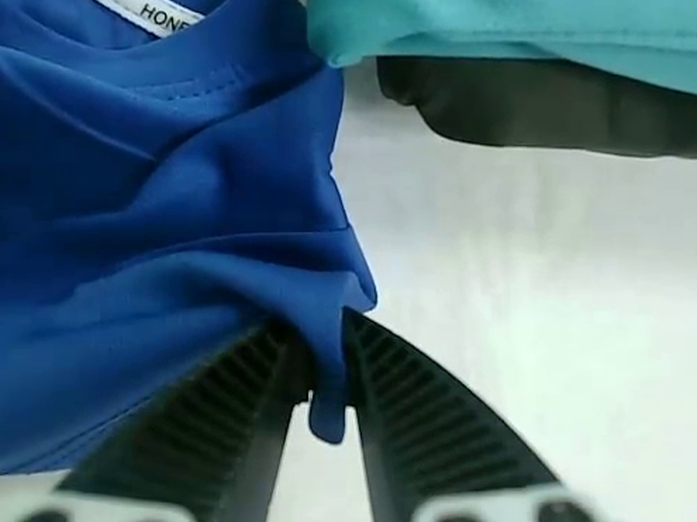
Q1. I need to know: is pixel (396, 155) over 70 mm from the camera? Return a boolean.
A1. True

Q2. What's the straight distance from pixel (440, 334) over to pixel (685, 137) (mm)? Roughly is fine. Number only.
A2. 77

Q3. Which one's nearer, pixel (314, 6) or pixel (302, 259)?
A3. pixel (314, 6)

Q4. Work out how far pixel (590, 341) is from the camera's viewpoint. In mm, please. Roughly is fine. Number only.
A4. 176

